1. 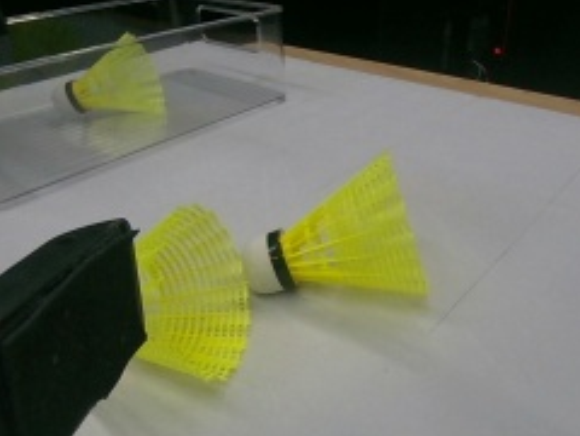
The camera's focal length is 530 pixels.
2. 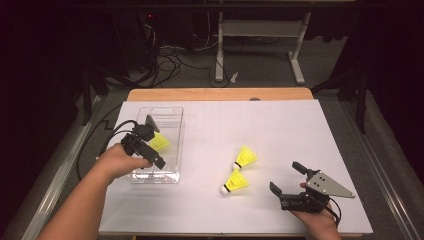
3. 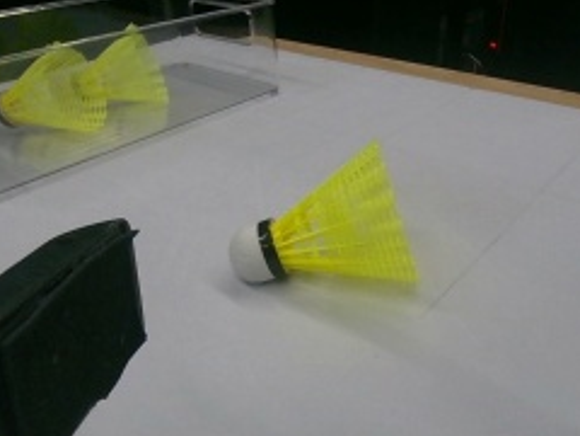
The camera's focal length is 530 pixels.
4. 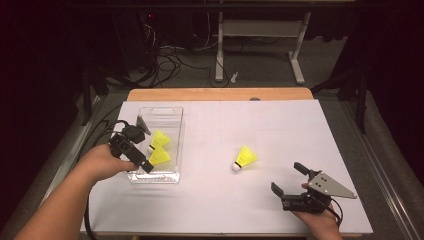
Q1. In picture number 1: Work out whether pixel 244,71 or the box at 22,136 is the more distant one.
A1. pixel 244,71

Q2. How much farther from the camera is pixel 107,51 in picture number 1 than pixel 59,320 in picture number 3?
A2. 266 mm

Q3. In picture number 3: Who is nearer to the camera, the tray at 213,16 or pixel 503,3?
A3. the tray at 213,16

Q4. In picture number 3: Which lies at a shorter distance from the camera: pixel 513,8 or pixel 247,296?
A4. pixel 247,296

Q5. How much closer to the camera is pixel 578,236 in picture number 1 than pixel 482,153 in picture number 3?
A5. 80 mm

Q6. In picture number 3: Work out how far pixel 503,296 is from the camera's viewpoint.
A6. 221 mm

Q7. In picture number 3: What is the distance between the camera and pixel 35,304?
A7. 66 mm

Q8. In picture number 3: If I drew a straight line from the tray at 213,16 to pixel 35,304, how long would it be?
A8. 348 mm

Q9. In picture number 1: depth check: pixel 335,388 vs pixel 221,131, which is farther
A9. pixel 221,131

